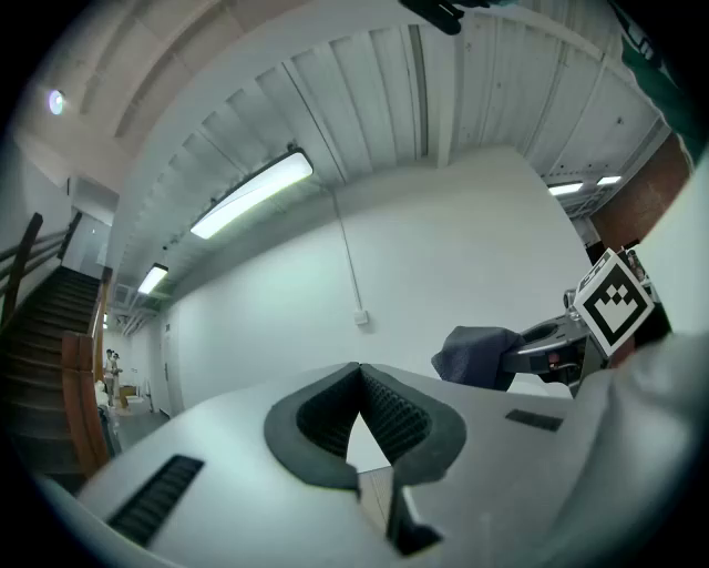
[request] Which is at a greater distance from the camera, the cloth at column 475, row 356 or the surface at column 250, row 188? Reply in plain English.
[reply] The surface at column 250, row 188.
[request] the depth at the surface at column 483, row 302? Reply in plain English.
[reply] 90.5 cm from the camera.
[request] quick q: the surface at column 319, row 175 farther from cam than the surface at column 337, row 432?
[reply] yes
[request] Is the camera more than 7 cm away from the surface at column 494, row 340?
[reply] yes
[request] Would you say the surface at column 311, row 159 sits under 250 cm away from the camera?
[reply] yes
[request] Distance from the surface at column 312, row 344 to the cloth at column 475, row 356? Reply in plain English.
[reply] They're about 115.4 cm apart.
